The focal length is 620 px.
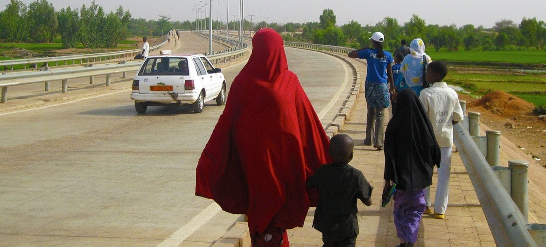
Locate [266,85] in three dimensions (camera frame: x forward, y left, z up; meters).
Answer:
(3.85, 0.04, 0.24)

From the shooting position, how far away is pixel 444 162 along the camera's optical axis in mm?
6047

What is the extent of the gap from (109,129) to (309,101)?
359 inches

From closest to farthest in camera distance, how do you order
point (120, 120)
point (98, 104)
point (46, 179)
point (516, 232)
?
1. point (516, 232)
2. point (46, 179)
3. point (120, 120)
4. point (98, 104)

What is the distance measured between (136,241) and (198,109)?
977 cm

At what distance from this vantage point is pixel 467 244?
543 centimetres

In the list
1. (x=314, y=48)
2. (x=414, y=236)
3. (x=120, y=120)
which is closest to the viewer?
(x=414, y=236)

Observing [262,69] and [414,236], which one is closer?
[262,69]

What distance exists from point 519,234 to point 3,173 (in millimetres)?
7107

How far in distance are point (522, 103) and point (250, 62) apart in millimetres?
25890

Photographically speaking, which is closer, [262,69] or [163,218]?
[262,69]

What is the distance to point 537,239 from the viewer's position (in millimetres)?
3062

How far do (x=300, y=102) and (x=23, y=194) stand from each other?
466 centimetres

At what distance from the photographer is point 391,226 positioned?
19.6 ft

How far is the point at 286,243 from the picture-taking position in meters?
4.11

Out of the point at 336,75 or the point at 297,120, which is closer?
the point at 297,120

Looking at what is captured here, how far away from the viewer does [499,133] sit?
20.2 feet

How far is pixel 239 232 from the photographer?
524cm

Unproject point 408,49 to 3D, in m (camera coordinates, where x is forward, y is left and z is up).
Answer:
(10.17, -2.21, 1.22)

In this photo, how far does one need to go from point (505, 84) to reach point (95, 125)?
3436cm

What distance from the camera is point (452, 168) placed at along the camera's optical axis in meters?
8.96

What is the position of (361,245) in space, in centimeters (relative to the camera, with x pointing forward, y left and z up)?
(543, -78, -107)

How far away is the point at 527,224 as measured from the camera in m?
3.40
